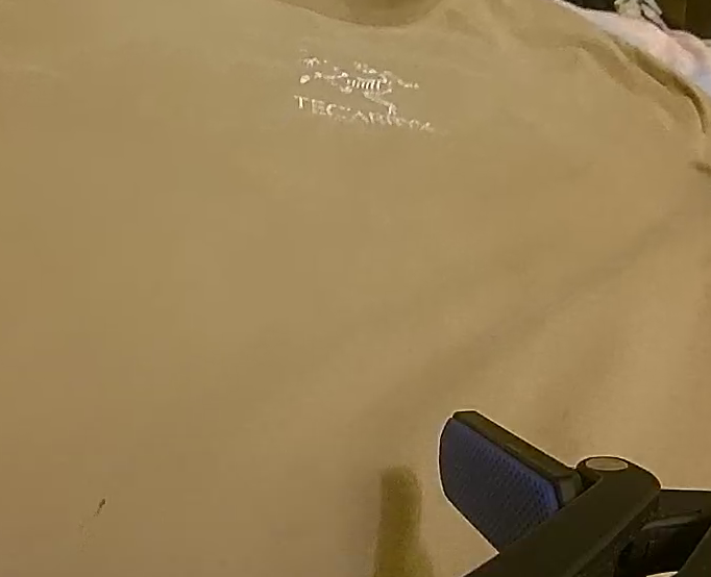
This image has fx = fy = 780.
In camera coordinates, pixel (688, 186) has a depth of 382 mm.
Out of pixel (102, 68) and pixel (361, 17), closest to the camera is pixel (102, 68).
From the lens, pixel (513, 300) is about 260 mm away.
